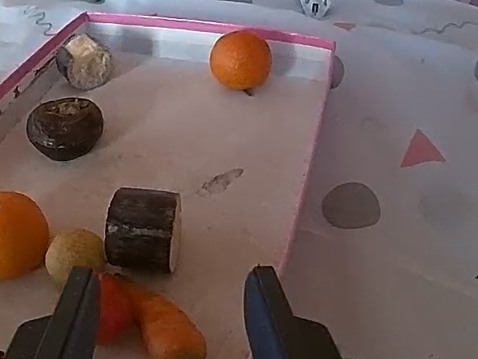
Query: 9 centimetres wide hole, the dark round fruit seen at 64,129 pass or not
Reply YES or NO.
Result: YES.
Query: ok so the round red-orange fruit seen at 3,226 and the dark round fruit seen at 64,129, which one is further away from the camera in this shot
Result: The dark round fruit.
Query: The round red-orange fruit seen at 3,226 from the dark round fruit seen at 64,129, distance?
Result: ~7.7 centimetres.
